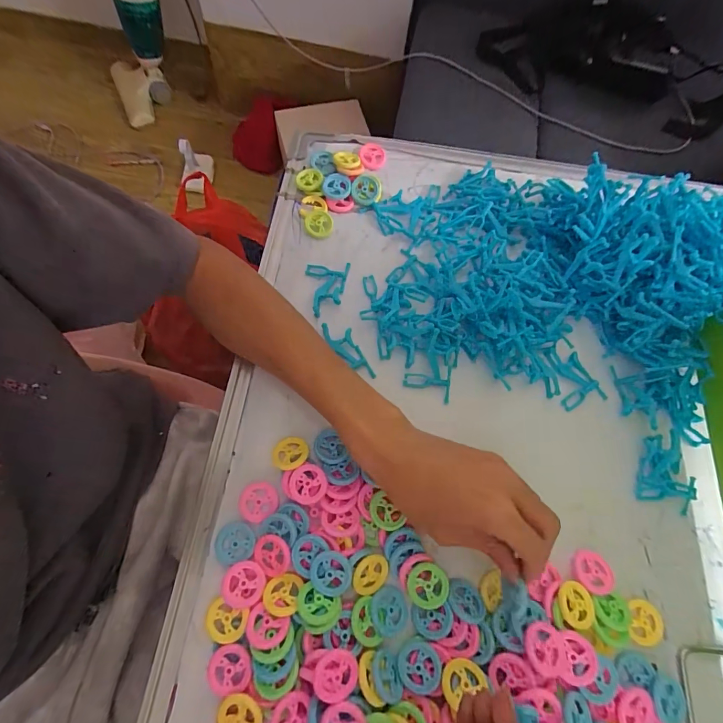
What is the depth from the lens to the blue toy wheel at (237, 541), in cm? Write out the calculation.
Edges: (235, 520), (234, 563)
True size across the line of sight ≈ 3.2 cm
Size in pixels = √((235 − 234)² + (563 − 520)²) = 43 px
Focal length ≈ 390 px
Distance = focal length × true size / size in pixels = 390 × 3.2 / 43 = 29.0 cm
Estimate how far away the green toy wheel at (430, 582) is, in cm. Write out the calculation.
Edges: (427, 561), (427, 610)
True size across the line of sight ≈ 3.5 cm
Size in pixels = 610 − 561 = 49 px
Distance = focal length × true size / size in pixels = 390 × 3.5 / 49 = 27.9 cm
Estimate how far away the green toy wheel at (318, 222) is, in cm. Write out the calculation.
Edges: (318, 209), (318, 239)
True size across the line of sight ≈ 3.1 cm
Size in pixels = 239 − 209 = 30 px
Distance = focal length × true size / size in pixels = 390 × 3.1 / 30 = 40.3 cm
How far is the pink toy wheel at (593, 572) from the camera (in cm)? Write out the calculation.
Edges: (574, 555), (613, 590)
True size across the line of sight ≈ 4.0 cm
Size in pixels = √((613 − 574)² + (590 − 555)²) = 52 px
Distance = focal length × true size / size in pixels = 390 × 4.0 / 52 = 30.0 cm
